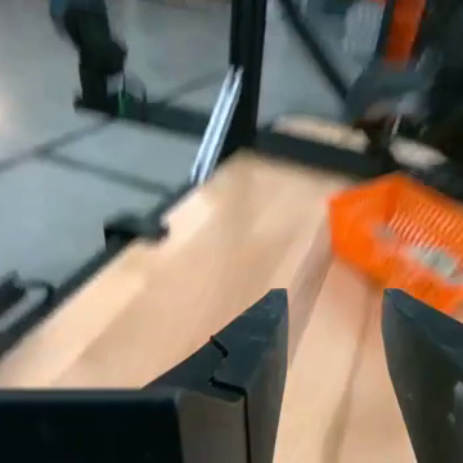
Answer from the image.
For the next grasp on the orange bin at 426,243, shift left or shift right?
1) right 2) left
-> 1
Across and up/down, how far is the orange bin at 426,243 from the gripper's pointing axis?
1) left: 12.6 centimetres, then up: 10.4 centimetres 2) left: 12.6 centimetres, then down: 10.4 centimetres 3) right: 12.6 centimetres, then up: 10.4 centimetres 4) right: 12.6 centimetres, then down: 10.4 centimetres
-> 4
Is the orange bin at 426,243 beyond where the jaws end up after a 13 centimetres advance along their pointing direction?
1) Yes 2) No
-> 1
